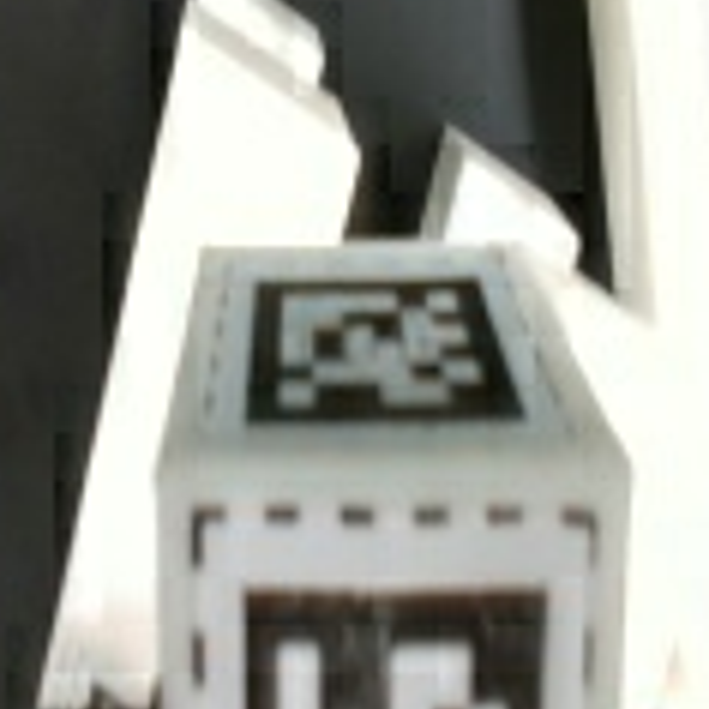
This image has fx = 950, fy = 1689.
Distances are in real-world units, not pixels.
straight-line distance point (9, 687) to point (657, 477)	0.181m
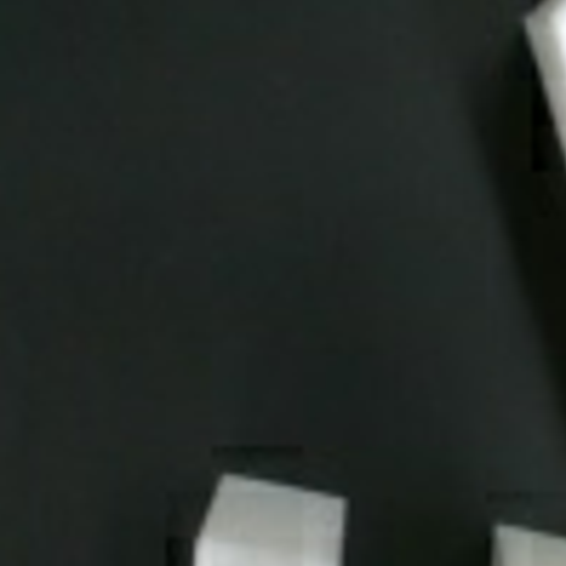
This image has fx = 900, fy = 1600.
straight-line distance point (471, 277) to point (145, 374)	0.079m
